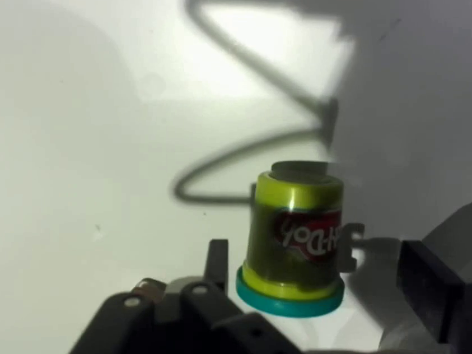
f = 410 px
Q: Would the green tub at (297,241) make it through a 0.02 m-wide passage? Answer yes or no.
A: No.
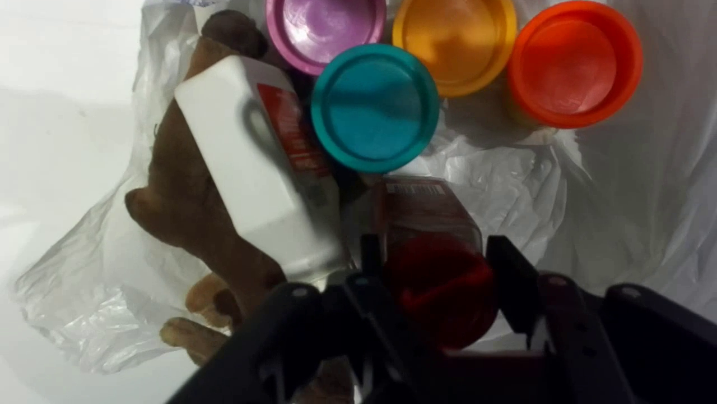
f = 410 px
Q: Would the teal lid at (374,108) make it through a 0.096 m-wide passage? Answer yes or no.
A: Yes.
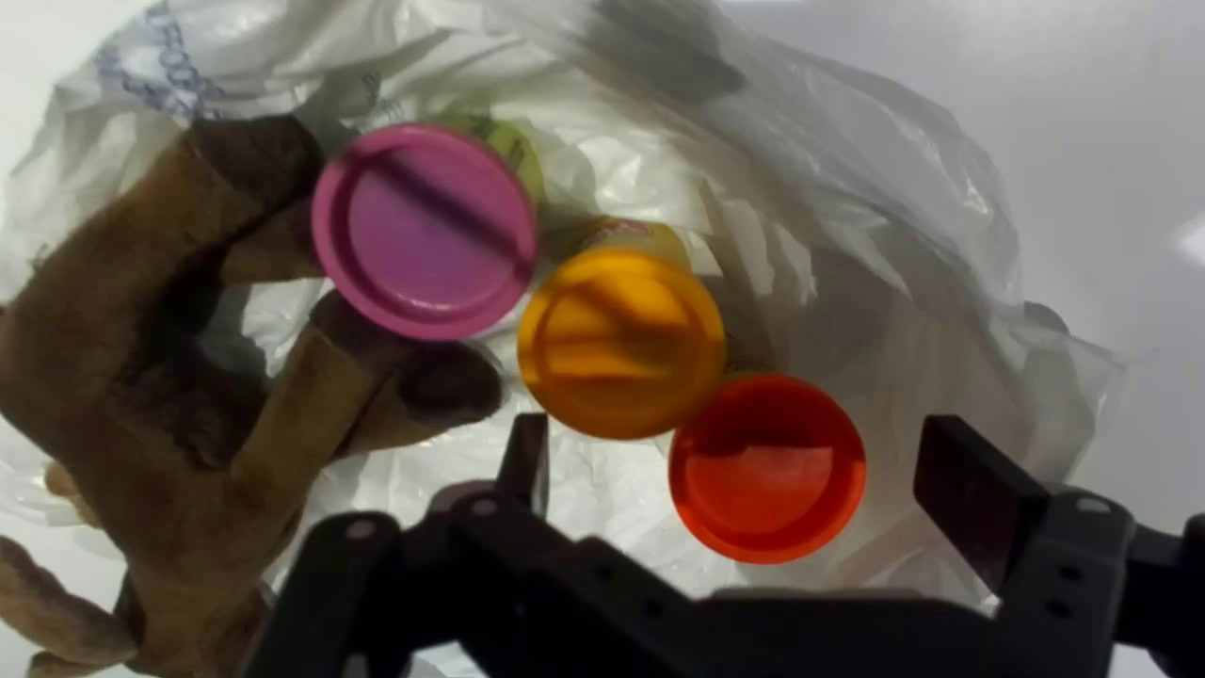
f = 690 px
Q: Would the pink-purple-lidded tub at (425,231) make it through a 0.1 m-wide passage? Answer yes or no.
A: Yes.
